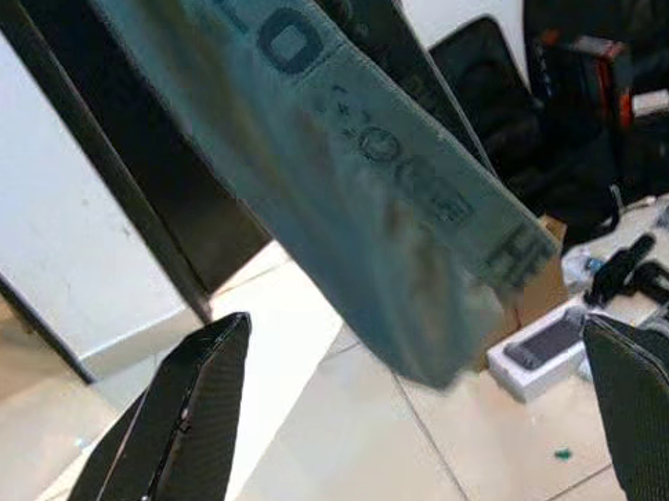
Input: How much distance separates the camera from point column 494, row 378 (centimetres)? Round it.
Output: 104 centimetres.
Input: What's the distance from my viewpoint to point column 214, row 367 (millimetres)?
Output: 90 millimetres.
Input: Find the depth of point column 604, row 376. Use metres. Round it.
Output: 0.10 metres.
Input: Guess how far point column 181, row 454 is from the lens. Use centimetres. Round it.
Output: 8 centimetres.
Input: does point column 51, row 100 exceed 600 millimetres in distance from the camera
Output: Yes.
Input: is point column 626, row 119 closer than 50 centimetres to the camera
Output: No.
